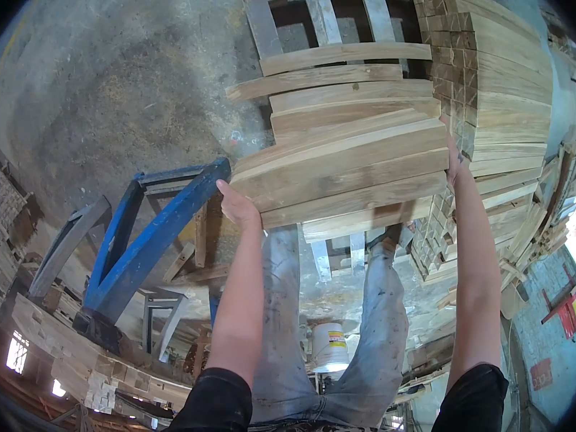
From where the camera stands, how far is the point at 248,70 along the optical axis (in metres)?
0.560

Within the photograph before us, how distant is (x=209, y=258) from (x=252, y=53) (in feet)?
3.289

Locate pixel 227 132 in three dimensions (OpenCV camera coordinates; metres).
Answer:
(-0.204, -0.281, 0.693)

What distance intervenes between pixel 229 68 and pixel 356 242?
0.781m

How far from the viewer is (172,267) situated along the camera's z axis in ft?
3.675

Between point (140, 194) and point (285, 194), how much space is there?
2.008ft

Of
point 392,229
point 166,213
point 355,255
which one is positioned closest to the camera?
point 166,213

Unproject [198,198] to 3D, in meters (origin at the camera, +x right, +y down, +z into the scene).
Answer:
(-0.265, -0.052, 0.619)

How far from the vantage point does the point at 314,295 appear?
4.374ft

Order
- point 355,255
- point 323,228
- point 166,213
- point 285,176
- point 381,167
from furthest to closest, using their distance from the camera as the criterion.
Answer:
point 355,255, point 323,228, point 166,213, point 285,176, point 381,167

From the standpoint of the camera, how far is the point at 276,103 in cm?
49.7

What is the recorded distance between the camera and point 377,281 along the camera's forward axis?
642 millimetres

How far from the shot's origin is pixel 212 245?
1.043 metres

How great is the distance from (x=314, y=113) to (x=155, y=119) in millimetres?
564

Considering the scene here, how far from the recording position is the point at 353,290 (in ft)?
4.227

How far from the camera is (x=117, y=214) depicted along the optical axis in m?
0.531

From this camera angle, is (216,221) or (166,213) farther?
(216,221)

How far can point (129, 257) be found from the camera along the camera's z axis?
0.399m

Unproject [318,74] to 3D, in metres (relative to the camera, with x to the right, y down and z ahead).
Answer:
(0.073, -0.336, 0.445)

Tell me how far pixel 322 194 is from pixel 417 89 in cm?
40.0

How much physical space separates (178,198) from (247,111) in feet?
1.137

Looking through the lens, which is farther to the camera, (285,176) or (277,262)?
(277,262)

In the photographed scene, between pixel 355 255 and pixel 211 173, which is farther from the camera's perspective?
pixel 355 255
